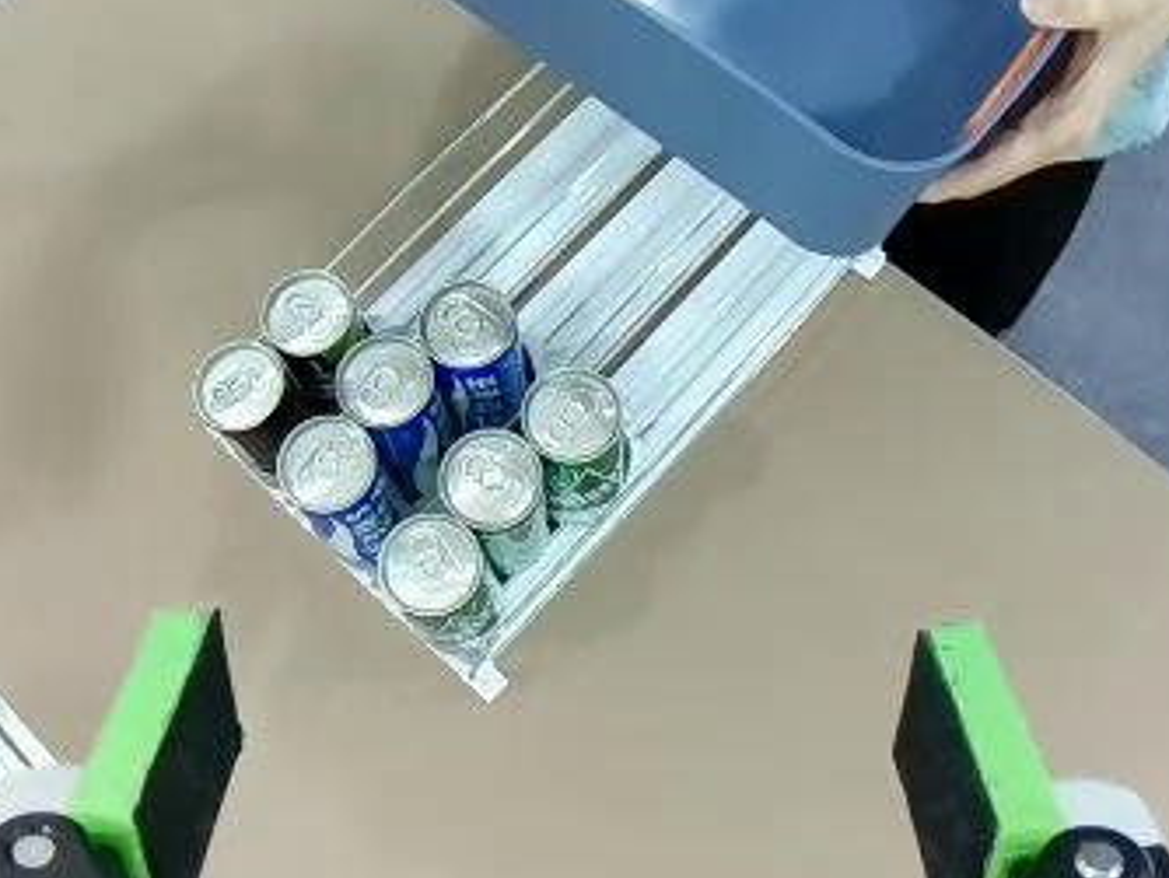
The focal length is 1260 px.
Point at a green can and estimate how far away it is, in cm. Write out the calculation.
Position in the image: (575, 425)
Endpoints: (539, 456), (623, 431)
Size in pixels = √((623 - 539)² + (456 - 431)²) = 88 px
True size ≈ 4.4 cm
Depth = focal length · true size / size in pixels = 1260 · 4.4 / 88 = 63.0 cm
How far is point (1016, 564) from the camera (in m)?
0.723
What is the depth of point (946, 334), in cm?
78.7
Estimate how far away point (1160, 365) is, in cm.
172.4
